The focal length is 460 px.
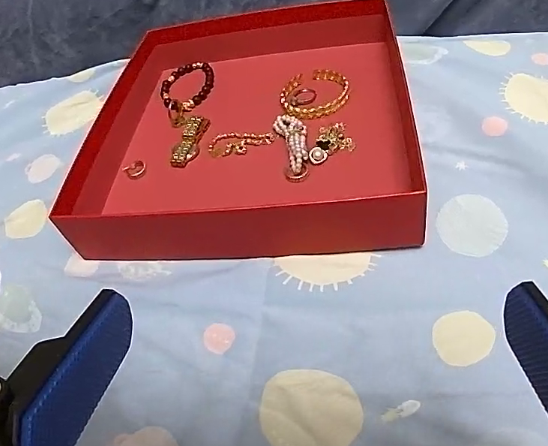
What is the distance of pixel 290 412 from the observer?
228 millimetres

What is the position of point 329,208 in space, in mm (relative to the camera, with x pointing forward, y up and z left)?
(246, 8, -30)

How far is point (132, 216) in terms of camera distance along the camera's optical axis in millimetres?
269

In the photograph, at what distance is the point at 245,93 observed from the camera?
15.83 inches

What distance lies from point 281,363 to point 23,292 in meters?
0.201

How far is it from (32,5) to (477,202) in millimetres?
1016

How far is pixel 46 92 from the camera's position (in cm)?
47.9

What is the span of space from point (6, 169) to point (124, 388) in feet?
0.911

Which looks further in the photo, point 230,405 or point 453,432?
point 230,405

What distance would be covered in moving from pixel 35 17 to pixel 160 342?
937 millimetres

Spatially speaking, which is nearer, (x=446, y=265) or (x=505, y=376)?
(x=505, y=376)

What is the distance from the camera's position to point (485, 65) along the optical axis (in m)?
0.366

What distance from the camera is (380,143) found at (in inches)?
13.01

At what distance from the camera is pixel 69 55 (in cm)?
93.1

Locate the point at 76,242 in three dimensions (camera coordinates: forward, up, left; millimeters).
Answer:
(301, -17, 137)

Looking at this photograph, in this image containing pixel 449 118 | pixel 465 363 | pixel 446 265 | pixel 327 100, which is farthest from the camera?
pixel 327 100

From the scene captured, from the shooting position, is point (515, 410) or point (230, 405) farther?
point (230, 405)

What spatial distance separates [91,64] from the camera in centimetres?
94.1

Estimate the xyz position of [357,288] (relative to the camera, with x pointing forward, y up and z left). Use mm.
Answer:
(266, -39, -48)

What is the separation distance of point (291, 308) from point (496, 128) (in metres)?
0.195

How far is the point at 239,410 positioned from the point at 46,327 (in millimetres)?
148

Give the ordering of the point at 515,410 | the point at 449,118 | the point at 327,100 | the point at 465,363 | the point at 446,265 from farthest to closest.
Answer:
the point at 327,100 → the point at 449,118 → the point at 446,265 → the point at 465,363 → the point at 515,410

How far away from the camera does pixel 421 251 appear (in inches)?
10.68
